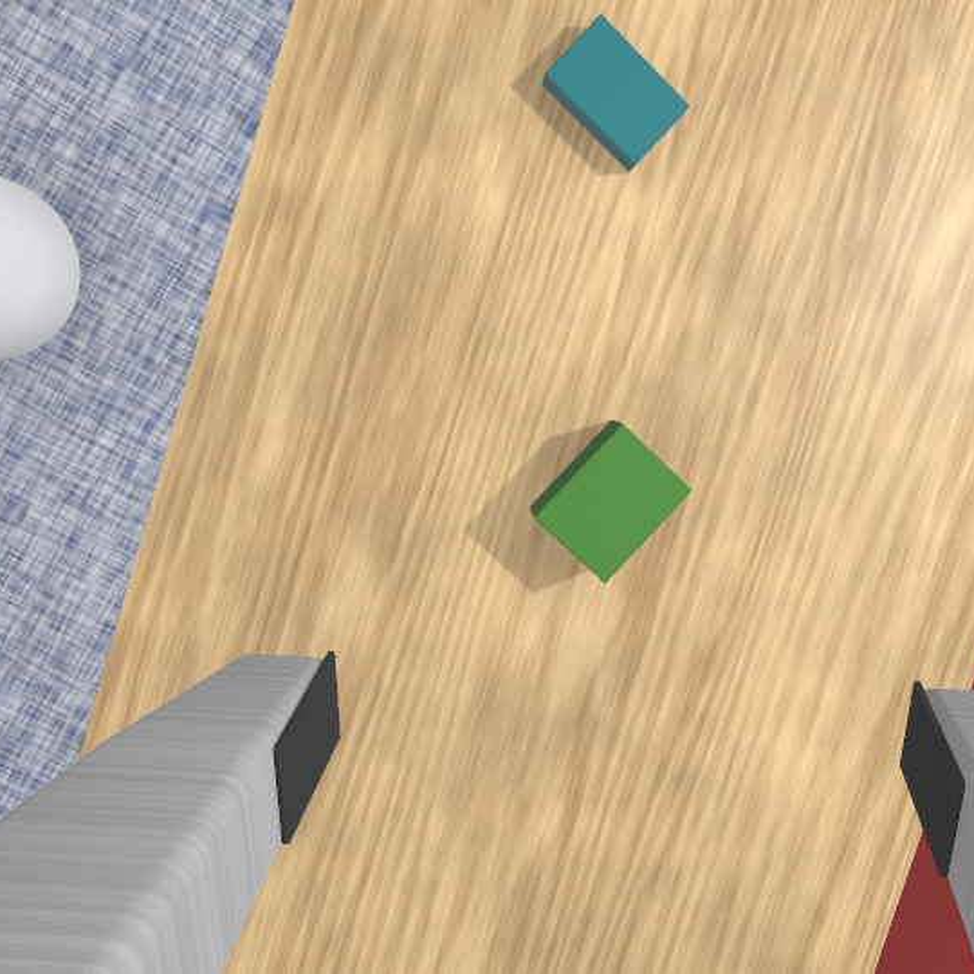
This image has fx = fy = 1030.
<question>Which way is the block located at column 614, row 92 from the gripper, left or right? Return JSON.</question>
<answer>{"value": "left"}</answer>
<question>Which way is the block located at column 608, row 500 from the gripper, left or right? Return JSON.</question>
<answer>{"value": "left"}</answer>
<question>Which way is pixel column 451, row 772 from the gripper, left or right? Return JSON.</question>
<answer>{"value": "left"}</answer>
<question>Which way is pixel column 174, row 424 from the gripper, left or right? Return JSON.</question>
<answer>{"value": "left"}</answer>
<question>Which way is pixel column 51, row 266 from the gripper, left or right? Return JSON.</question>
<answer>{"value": "left"}</answer>
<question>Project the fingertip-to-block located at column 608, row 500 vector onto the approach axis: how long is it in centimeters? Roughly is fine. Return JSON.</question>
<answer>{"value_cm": 29}</answer>
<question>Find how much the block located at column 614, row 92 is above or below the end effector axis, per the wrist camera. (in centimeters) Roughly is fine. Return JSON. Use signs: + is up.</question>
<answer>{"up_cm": 6}</answer>
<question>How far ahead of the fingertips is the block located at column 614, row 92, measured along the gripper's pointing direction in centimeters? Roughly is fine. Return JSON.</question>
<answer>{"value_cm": 35}</answer>
